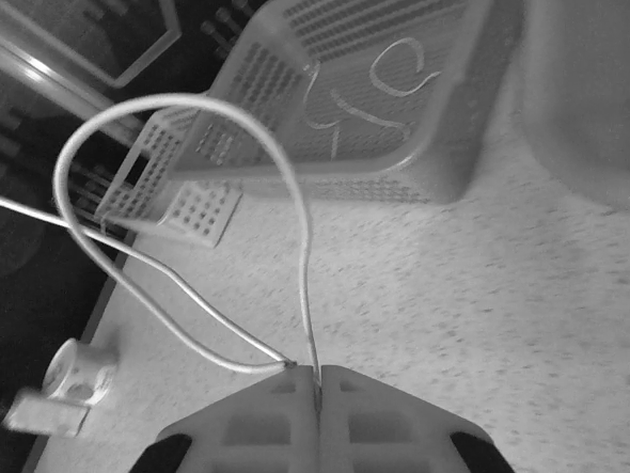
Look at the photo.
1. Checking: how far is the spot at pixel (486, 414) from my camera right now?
24.1 centimeters
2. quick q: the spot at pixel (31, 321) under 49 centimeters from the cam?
nope
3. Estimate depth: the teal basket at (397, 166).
22.9 centimeters
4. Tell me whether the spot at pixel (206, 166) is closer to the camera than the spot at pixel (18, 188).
yep
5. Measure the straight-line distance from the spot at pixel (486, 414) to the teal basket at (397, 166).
15.2 centimeters
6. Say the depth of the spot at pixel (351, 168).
25.2 centimeters
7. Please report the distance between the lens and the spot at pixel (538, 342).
24.0 centimeters
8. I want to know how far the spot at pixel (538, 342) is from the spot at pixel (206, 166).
38.7 centimeters
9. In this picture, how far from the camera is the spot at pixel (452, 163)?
28.2 centimeters
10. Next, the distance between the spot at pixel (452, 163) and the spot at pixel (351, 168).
7.7 centimeters
